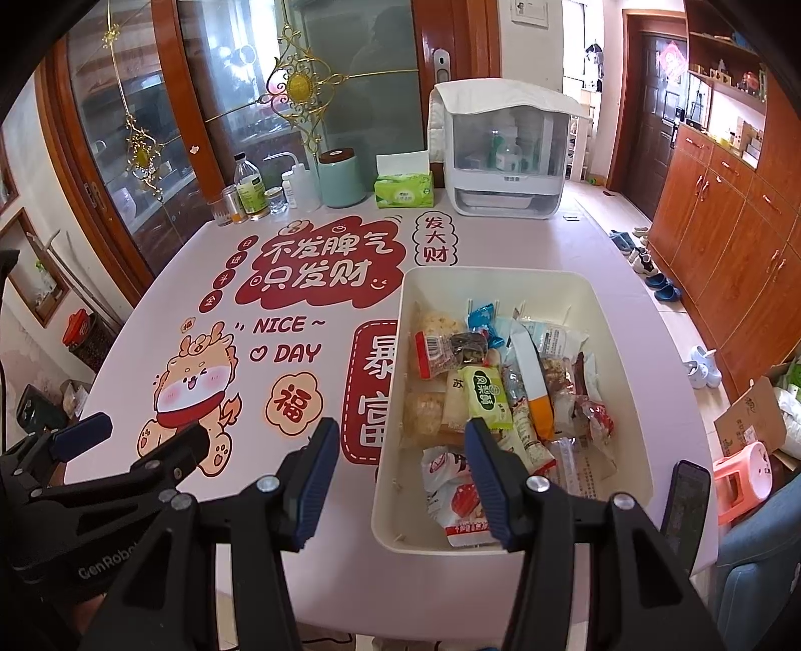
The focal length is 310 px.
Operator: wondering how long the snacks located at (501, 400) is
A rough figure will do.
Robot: About 7 centimeters.
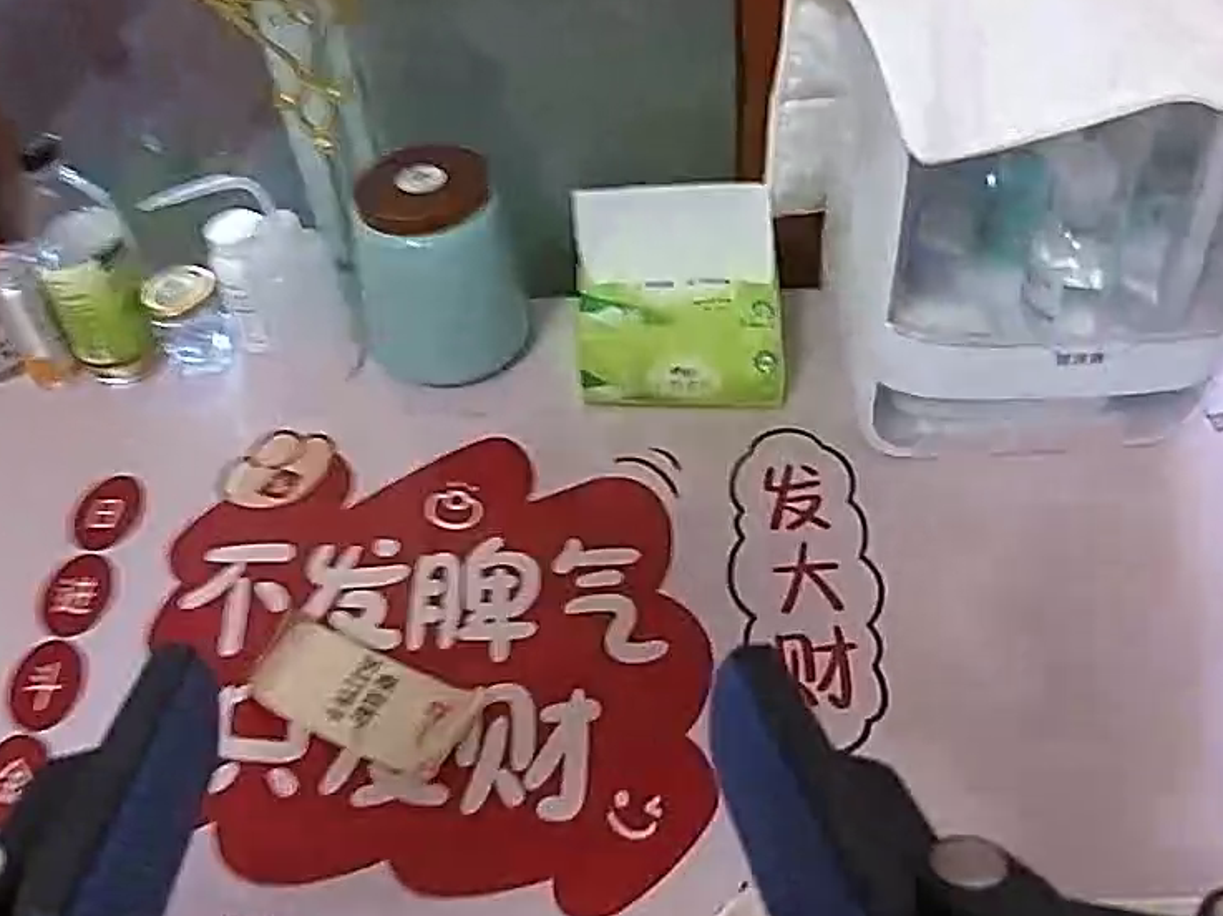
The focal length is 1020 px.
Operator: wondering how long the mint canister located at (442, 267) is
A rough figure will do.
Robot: About 16 centimeters.
